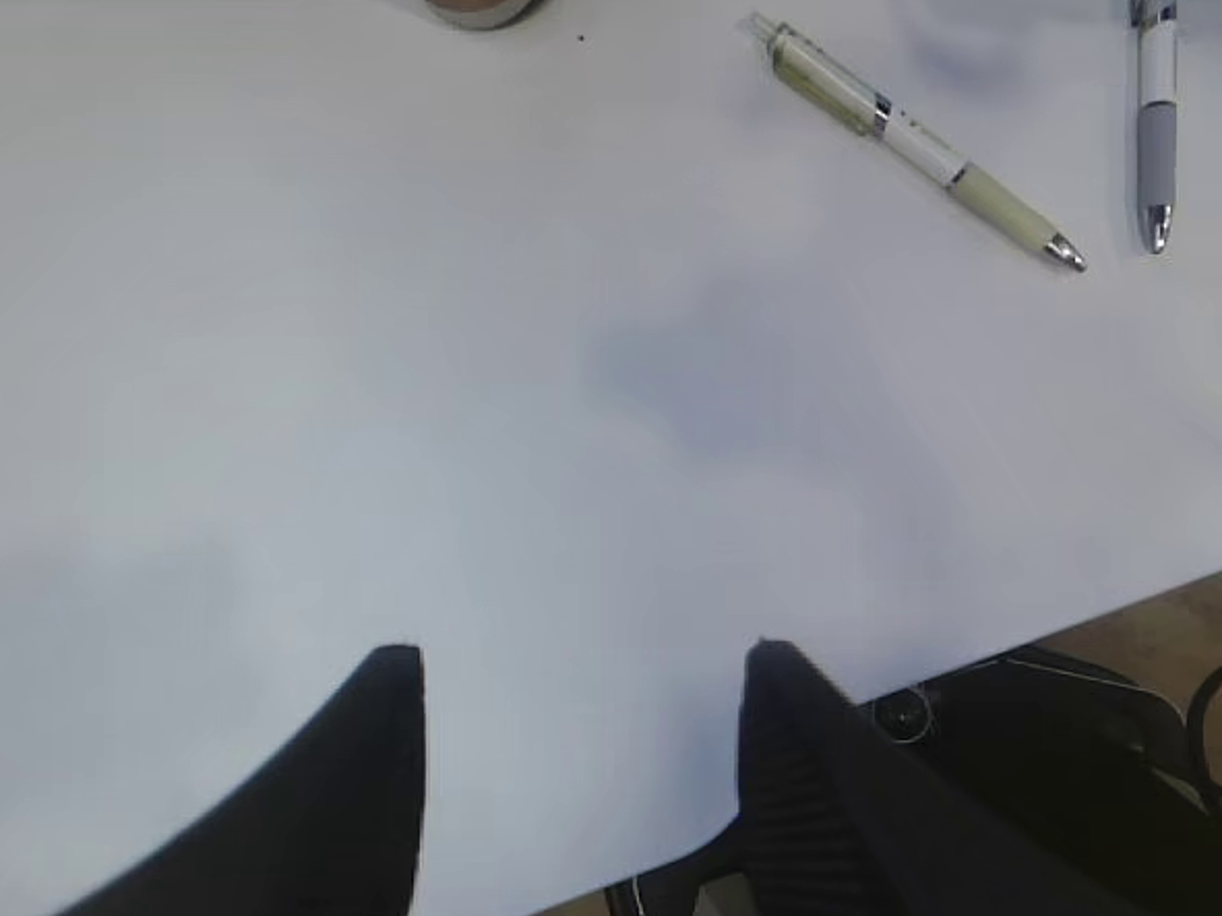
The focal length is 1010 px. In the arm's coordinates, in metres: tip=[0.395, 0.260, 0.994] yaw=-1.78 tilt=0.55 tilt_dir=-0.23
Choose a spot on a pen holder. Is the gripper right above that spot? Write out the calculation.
Pen holder: at (470, 15)
Going straight down, the gripper lands at: (562, 669)
Gap right in the image ≈ -0.035 m
Gap up in the image ≈ 0.227 m
Image right, in the arm's axes = (cos(yaw), sin(yaw)) = (cos(-1.78), sin(-1.78)) = (-0.208, -0.978)
Image up, in the arm's axes = (-sin(yaw), cos(yaw)) = (0.978, -0.208)
Move = gap right * image right + gap up * image up = -0.035 * (-0.208, -0.978) + 0.227 * (0.978, -0.208) = (0.229, -0.013) m
Target = tip + move = (0.395, 0.260) + (0.229, -0.013) = (0.624, 0.247) m
Length of the move = sqrt(0.229^2 + (-0.013)^2) = 0.229 m
Lined up (within 0.02 m)? 0.229 >= 0.02, so no
